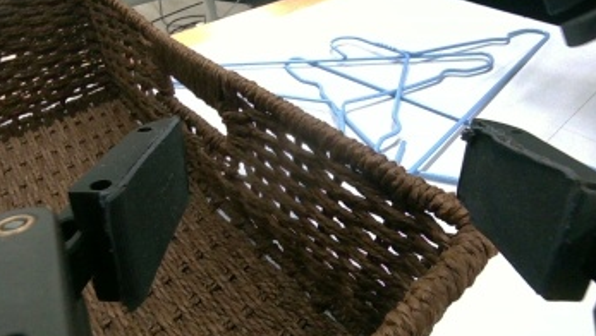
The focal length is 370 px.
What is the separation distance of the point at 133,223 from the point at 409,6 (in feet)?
1.993

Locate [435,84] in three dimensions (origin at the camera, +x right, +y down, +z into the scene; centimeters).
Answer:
(15.2, -9.2, 41.0)

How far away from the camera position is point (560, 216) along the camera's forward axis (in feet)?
0.231

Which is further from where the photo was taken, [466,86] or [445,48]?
[445,48]

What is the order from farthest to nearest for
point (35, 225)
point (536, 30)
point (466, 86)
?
point (536, 30), point (466, 86), point (35, 225)

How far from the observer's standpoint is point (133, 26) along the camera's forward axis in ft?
0.874

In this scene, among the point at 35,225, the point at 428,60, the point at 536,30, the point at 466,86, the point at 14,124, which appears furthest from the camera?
the point at 536,30

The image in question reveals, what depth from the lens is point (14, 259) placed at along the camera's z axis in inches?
2.38

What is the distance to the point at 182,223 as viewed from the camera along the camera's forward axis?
26.2 centimetres

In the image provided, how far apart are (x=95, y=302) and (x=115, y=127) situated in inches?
7.05

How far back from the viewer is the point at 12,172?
0.300 meters

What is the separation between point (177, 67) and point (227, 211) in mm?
104

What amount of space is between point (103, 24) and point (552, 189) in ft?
1.145

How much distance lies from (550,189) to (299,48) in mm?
433

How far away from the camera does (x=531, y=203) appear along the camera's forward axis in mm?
78

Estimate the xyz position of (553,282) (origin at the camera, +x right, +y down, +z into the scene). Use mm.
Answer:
(51, 23, 73)

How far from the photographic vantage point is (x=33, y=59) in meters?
0.329

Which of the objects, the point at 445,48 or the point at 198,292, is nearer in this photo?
the point at 198,292

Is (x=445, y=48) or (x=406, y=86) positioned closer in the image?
(x=406, y=86)

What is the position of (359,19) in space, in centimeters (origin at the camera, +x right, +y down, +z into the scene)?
(9.0, -21.7, 54.5)

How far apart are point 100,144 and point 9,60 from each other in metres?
0.103

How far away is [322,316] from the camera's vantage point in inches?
8.37

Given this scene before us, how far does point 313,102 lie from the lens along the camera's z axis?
38.4 centimetres
